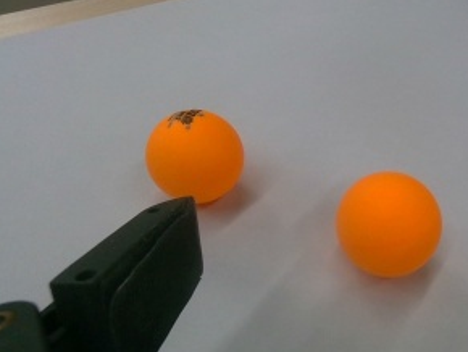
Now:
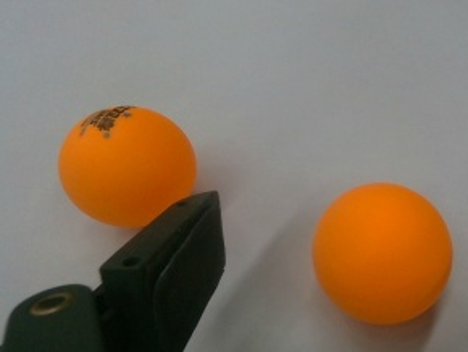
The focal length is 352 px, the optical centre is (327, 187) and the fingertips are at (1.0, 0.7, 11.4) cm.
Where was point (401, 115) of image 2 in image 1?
[408, 129]
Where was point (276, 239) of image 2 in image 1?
[304, 218]
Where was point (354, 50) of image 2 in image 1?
[372, 76]
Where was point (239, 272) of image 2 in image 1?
[272, 241]
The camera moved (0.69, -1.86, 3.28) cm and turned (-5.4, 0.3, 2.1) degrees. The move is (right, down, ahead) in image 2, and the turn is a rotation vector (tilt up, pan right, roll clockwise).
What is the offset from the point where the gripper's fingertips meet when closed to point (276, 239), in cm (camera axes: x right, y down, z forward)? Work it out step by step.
In image 1: (304, 218)
Lens distortion: small
With the camera's turn undone = (304, 218) rotated by (5.4, -0.3, -2.1) degrees = (303, 186)
Disparity in y = 186 - 239 = -53 px
Pixels from centre = 186 - 187 = -1 px
Depth = (focal length * move down - pixels from centre * move ahead) / disparity = (352 * (-1.86) - (-1) * 3.28) / (-53) = (-654.72 - (-3.28)) / (-53) = -651.44 / (-53) = 12.3 cm
Right of the camera = (x - centre x) * depth / focal length = (276 - 327) * 12.3 / 352 = -1.8 cm
Down from the camera = (y - centre y) * depth / focal length = (239 - 187) * 12.3 / 352 = 1.8 cm
Offset = (right, down, depth) - fingertips = (-1.8, 1.8, 12.3) - (1.0, 0.7, 11.4) = (-2.8, 1.1, 0.9) cm
If I closed now, would that point be between the fingertips? maybe
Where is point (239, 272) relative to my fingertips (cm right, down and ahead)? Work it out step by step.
In image 1: (272, 241)
Lens distortion: small
With the camera's turn undone = (272, 241) rotated by (5.4, -0.3, -2.1) degrees = (272, 209)
Disparity in y = 209 - 272 = -63 px
Pixels from centre = 209 - 187 = 22 px
Depth = (focal length * move down - pixels from centre * move ahead) / disparity = (352 * (-1.86) - 22 * 3.28) / (-63) = (-654.72 - 72.16) / (-63) = -726.88 / (-63) = 11.5 cm
Right of the camera = (x - centre x) * depth / focal length = (239 - 327) * 11.5 / 352 = -2.9 cm
Down from the camera = (y - centre y) * depth / focal length = (272 - 187) * 11.5 / 352 = 2.8 cm
Offset = (right, down, depth) - fingertips = (-2.9, 2.8, 11.5) - (1.0, 0.7, 11.4) = (-3.9, 2.1, 0.1) cm
If I closed now, would that point be between the fingertips? no
